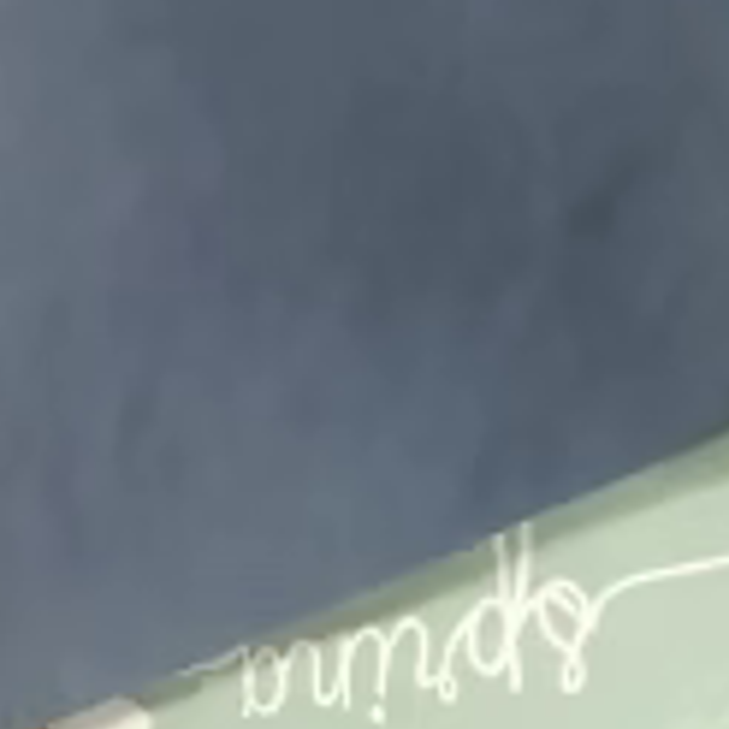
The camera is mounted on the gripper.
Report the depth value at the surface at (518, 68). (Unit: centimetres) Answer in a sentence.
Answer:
It's 22.6 cm away.
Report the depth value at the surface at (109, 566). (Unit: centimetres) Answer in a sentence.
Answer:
It's 32.2 cm away.
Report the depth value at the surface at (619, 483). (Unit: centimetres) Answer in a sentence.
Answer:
It's 23.5 cm away.
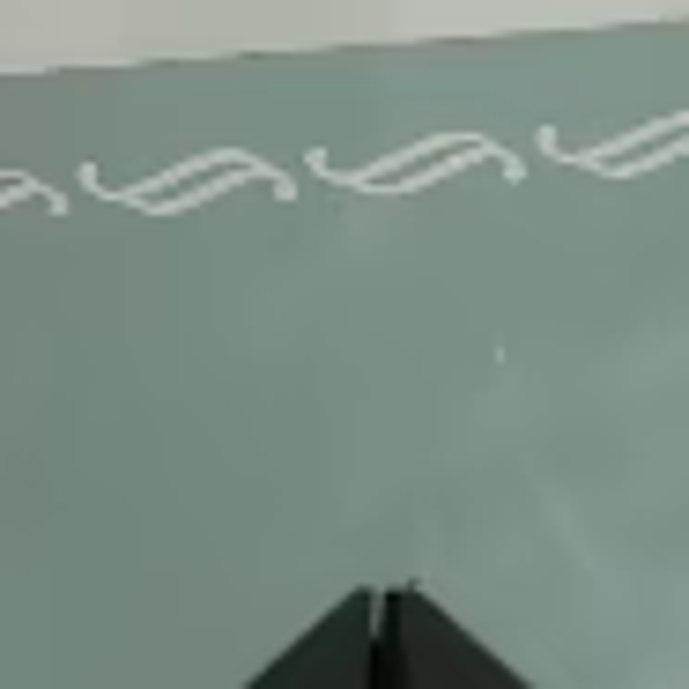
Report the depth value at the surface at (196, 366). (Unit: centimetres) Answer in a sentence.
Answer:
It's 29.3 cm away.
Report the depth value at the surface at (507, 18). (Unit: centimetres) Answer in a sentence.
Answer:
It's 27.3 cm away.
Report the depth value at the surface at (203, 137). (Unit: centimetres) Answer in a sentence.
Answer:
It's 27.9 cm away.
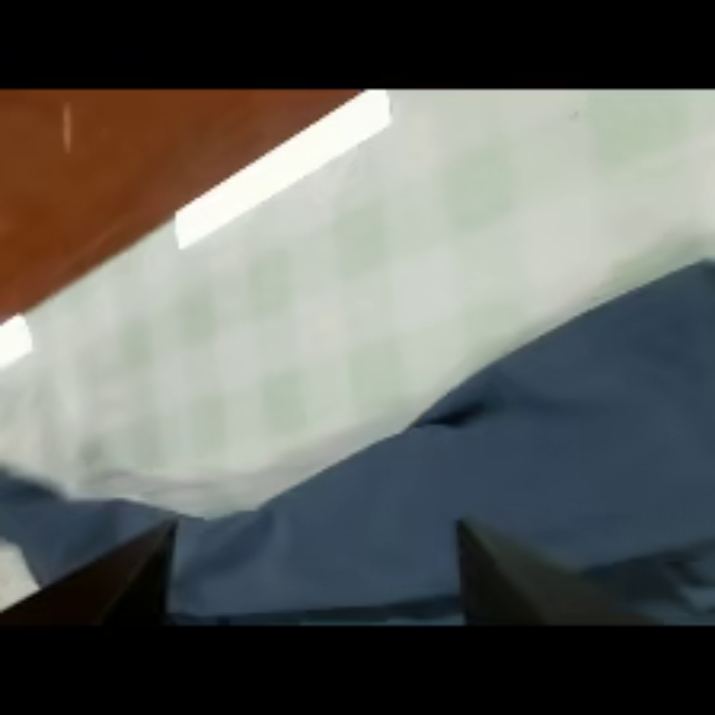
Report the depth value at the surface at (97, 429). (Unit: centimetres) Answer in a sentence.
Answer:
It's 62.3 cm away.
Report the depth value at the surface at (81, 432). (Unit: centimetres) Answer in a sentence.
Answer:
It's 64.0 cm away.
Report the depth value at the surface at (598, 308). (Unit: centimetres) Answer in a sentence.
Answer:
It's 32.8 cm away.
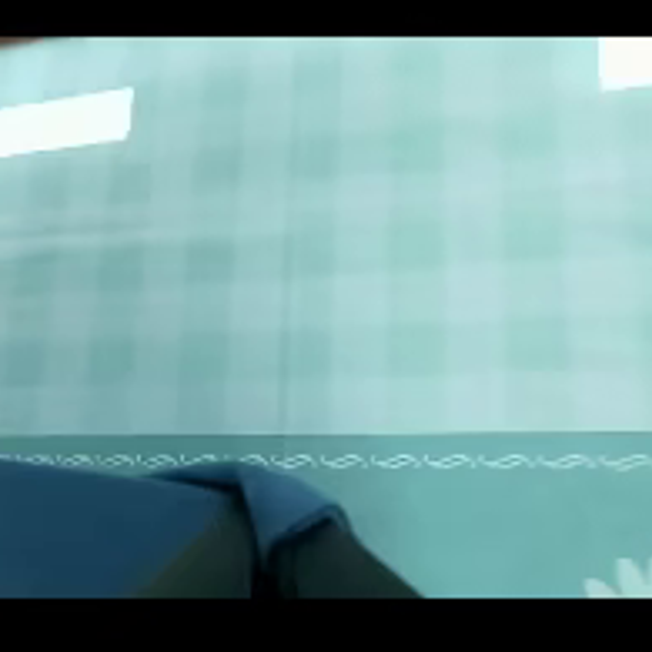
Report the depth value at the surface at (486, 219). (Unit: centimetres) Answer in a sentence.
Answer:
It's 55.4 cm away.
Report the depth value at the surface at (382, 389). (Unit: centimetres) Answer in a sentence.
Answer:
It's 53.0 cm away.
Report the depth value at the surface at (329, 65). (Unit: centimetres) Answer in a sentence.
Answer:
It's 62.7 cm away.
